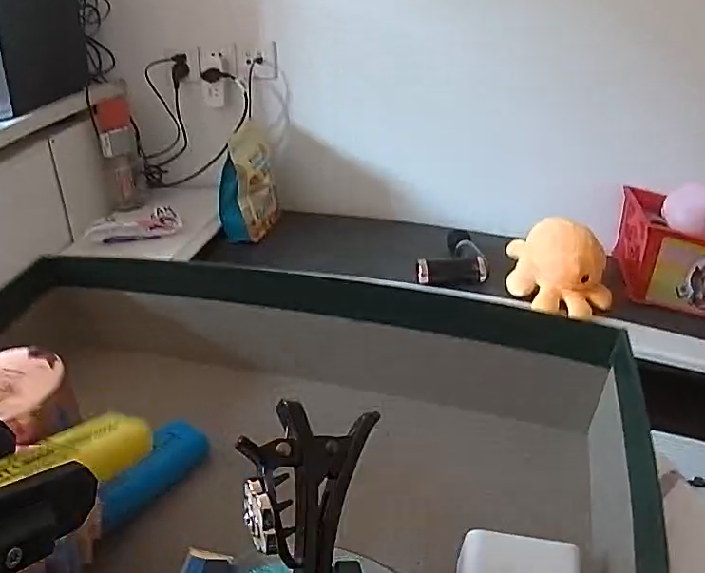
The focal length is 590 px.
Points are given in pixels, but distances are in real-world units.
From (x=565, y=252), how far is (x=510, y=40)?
17.69 inches

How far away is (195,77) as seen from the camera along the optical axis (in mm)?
1211

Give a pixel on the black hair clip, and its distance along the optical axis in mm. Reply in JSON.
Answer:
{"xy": [303, 544], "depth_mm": 107}

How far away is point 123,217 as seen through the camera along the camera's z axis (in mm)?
1195

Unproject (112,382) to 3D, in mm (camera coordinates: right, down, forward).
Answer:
(-117, 44, 266)

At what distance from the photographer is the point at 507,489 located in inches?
8.57

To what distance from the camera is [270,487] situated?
11.7 cm

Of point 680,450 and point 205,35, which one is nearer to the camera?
point 680,450

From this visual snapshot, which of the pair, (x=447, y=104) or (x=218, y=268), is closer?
(x=218, y=268)

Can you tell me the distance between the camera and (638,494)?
159 mm

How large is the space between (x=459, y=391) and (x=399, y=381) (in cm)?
2.7

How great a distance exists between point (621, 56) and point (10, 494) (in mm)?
1226

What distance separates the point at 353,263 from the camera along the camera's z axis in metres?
1.095

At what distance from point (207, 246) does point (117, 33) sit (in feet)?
1.893

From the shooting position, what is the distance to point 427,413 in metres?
0.255

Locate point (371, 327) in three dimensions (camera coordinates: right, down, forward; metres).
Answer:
(0.008, 0.017, 0.252)

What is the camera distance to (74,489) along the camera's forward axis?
0.125m

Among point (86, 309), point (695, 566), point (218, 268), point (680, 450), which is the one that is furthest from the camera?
point (680, 450)
